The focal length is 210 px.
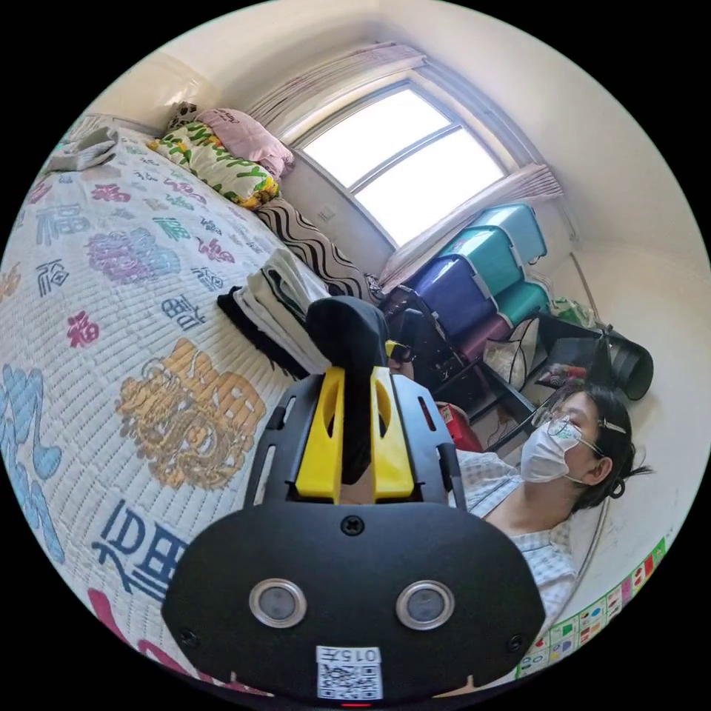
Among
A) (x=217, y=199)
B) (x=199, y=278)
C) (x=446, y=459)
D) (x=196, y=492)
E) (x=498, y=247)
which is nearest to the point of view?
(x=446, y=459)

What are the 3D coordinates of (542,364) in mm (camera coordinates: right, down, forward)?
(1321, 25, 1148)

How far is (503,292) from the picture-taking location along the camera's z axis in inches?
47.92

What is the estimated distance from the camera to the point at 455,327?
4.067ft

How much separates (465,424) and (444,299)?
2.550 feet

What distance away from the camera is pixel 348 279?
1408mm

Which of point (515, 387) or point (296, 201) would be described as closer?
point (515, 387)

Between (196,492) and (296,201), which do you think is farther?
(296,201)

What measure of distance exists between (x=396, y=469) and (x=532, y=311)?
5.040 ft

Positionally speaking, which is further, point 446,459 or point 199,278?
point 199,278

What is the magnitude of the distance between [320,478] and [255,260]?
82.3cm

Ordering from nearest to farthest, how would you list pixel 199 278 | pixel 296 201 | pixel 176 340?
pixel 176 340, pixel 199 278, pixel 296 201

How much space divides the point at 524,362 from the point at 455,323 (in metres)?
0.492

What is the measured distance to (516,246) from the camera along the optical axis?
39.26 inches

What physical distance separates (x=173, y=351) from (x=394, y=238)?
1927 millimetres

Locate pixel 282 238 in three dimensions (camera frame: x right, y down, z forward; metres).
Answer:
(-0.541, -0.851, 1.247)

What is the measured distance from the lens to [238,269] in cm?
52.4

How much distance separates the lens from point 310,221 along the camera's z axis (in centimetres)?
151.1

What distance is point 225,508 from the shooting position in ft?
0.529

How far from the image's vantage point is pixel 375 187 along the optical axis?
1.559 meters

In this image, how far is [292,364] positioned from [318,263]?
1.147 m

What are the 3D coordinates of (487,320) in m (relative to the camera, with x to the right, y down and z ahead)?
(0.850, -0.267, 1.208)

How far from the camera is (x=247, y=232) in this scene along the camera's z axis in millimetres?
777
